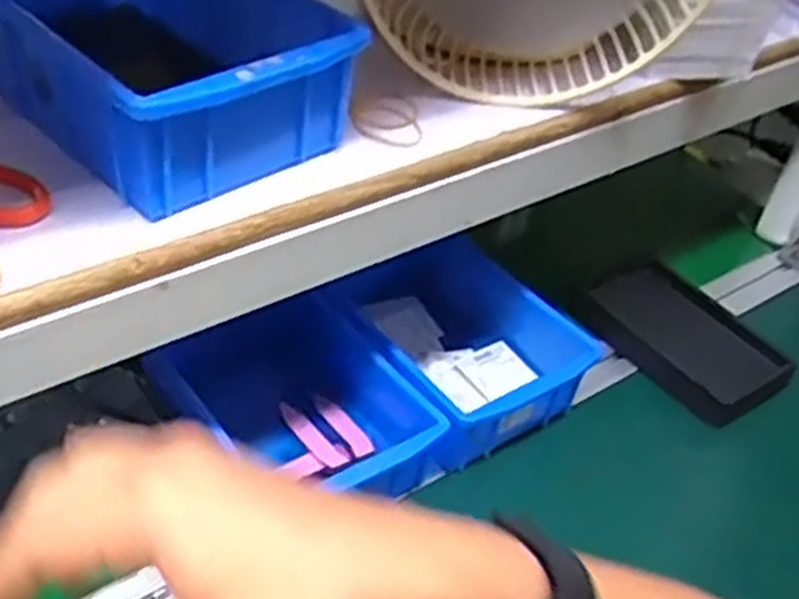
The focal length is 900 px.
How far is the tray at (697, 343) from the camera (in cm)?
73.4
